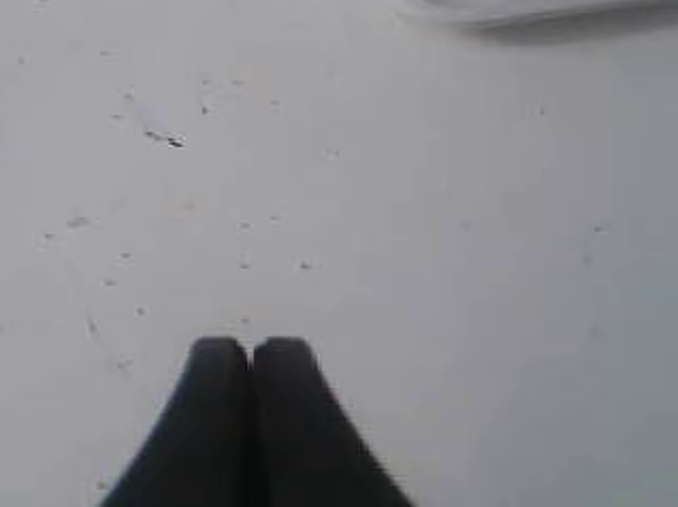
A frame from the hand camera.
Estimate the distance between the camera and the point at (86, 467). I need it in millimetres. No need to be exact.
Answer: 250 millimeters
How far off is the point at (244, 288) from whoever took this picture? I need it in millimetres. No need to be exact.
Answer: 280 millimeters
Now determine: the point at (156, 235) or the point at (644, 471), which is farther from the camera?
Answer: the point at (156, 235)
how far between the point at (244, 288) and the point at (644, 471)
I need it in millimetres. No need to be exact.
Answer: 104 millimeters
